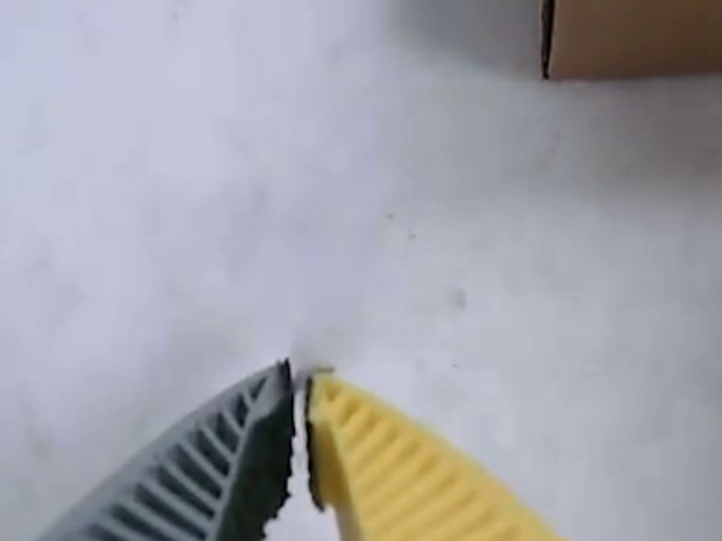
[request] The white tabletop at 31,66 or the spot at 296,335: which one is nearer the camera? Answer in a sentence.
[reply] From the camera's viewpoint, the closer of the white tabletop at 31,66 and the spot at 296,335 is the spot at 296,335.
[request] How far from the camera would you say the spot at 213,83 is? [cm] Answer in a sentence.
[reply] The camera sees the spot at 213,83 at a depth of 22.4 centimeters.
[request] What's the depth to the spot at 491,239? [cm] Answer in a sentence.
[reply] The z-distance from the camera to the spot at 491,239 is 19.3 centimeters.
